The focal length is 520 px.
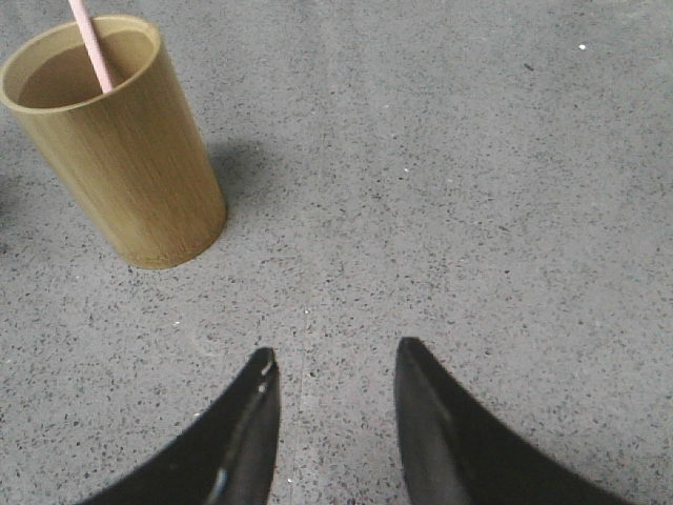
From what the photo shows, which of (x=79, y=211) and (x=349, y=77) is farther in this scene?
(x=349, y=77)

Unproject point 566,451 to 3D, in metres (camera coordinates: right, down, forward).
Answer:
(0.111, 0.100, 0.248)

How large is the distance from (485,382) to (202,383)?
152 millimetres

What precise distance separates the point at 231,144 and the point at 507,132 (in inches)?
8.21

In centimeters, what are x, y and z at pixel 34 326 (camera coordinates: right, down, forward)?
(-18.1, 5.2, 31.7)

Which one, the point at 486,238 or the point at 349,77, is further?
the point at 349,77

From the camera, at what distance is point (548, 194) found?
345 mm

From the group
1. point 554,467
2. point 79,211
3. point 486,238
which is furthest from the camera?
point 79,211

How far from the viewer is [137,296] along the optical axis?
0.324 m

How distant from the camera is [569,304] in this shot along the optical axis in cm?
29.5

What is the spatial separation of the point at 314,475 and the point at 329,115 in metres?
0.269

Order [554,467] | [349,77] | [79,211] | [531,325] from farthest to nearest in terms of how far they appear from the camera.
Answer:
[349,77], [79,211], [531,325], [554,467]

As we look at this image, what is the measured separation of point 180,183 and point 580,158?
0.268 meters

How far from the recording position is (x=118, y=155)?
25.7 centimetres

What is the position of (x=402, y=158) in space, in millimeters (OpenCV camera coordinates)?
(50, -60, 378)

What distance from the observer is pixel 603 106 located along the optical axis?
0.392m

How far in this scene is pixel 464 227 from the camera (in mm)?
334

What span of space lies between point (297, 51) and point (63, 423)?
35.1 centimetres

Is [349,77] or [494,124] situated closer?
[494,124]

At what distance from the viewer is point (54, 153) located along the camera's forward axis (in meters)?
0.252

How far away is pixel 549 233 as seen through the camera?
1.069ft

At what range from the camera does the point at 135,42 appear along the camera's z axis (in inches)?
11.20

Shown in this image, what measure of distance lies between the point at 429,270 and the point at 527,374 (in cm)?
8.0
